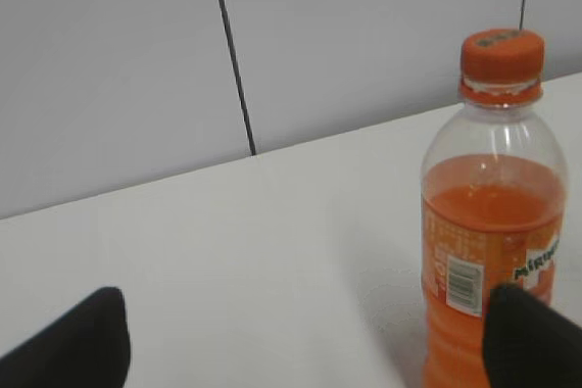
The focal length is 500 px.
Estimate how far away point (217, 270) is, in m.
0.44
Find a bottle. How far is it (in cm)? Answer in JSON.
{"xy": [494, 165], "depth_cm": 20.8}
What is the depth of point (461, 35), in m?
0.64
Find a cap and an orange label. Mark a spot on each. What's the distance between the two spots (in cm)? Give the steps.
Cap: pixel (501, 58), depth ≈ 18.8 cm
Orange label: pixel (468, 261), depth ≈ 22.2 cm
Difference in the image plane ≈ 8.2 cm
Depth difference = 22.2 − 18.8 = 3.4 cm
Distance = √(difference in the image plane² + depth difference²) = √(8.2² + 3.4²) = 8.9 cm
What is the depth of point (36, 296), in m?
0.45
